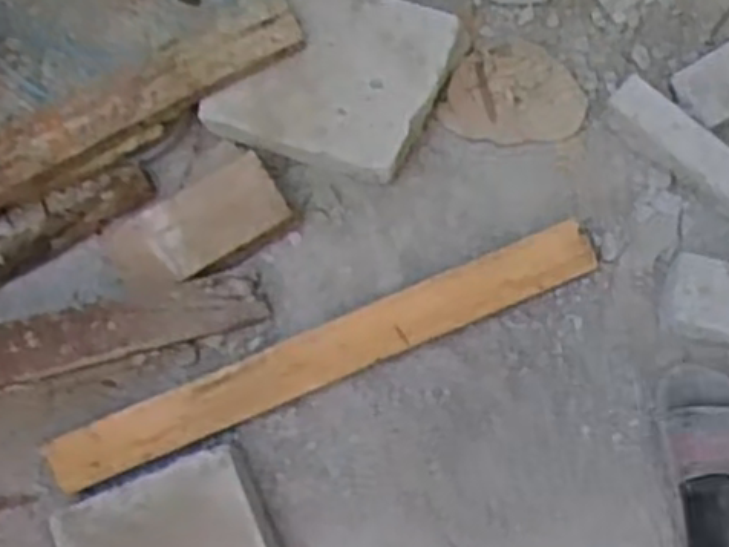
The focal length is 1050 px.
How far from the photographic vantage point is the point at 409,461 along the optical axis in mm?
1198

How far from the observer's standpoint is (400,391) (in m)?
1.208

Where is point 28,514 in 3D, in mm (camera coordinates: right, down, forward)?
(-378, 274, 1237)

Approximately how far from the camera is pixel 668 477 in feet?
3.665

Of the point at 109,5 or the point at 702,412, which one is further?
the point at 109,5

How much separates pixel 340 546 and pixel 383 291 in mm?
299

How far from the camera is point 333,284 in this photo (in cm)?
125.4

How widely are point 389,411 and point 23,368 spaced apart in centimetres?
38.8

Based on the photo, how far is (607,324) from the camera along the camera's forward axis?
1.200m

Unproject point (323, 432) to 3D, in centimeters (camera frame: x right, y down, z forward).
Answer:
(-4.6, 18.3, 121.0)

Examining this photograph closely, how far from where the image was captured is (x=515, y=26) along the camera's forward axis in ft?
4.178

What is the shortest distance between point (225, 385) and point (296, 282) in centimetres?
14.5

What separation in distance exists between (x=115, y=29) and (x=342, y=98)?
1.130ft

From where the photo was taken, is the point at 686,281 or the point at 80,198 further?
the point at 80,198

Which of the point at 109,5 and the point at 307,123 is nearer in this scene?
the point at 307,123

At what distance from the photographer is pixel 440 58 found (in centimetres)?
119.7

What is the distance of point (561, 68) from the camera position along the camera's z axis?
1254 millimetres

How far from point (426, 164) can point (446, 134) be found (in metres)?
0.044

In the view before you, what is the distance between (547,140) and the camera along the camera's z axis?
125.9cm

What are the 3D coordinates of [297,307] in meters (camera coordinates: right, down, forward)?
(-0.076, 0.040, 1.246)

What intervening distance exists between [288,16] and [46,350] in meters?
0.446
